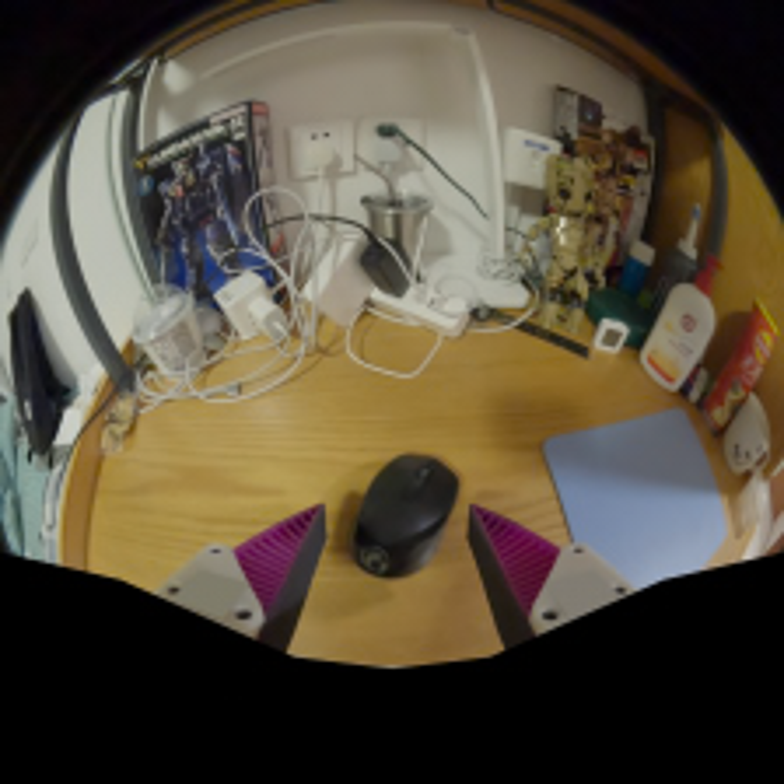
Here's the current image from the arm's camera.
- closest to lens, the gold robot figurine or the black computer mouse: the black computer mouse
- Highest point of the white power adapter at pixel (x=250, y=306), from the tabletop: 65mm
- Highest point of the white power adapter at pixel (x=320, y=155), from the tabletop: 215mm
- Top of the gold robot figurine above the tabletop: 223mm
